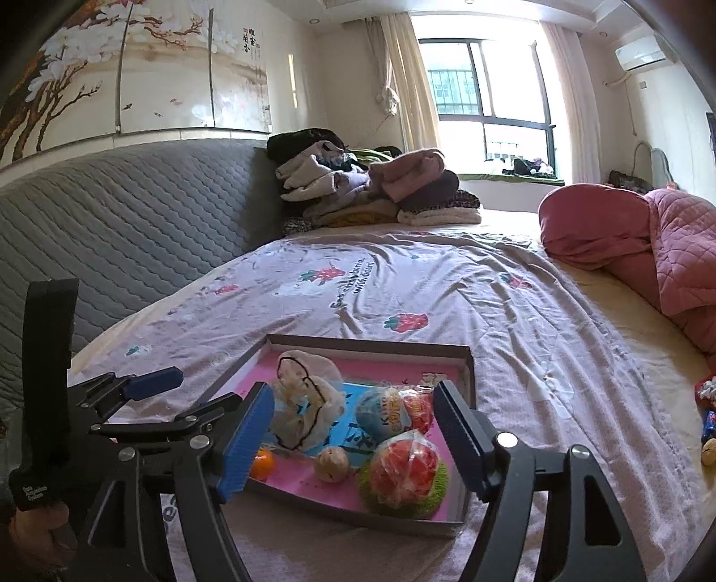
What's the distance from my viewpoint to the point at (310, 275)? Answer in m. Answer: about 0.683 m
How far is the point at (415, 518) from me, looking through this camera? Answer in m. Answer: about 0.156 m
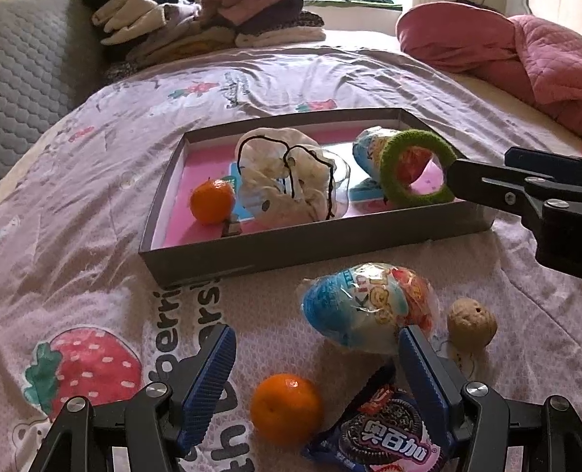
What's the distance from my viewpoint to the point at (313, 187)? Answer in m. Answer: about 0.232 m
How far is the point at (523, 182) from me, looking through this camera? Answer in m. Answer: about 0.092 m
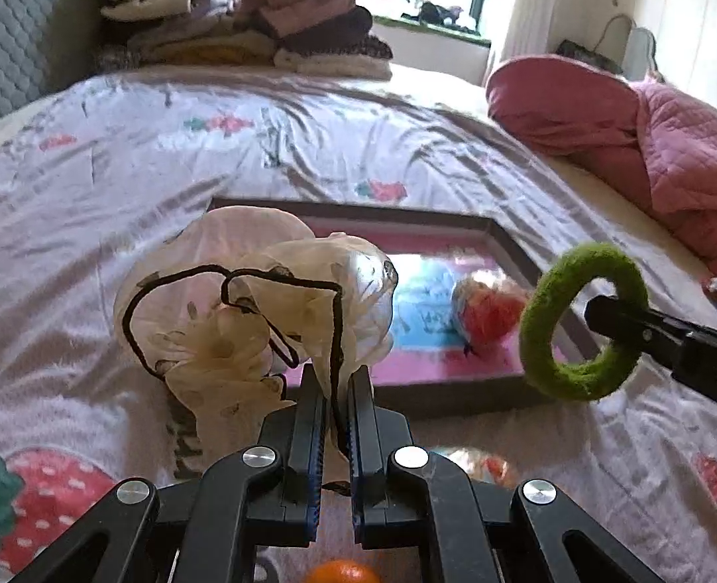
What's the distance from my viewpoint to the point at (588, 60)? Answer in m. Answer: about 2.459 m
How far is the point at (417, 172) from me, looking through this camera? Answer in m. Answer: about 0.572 m
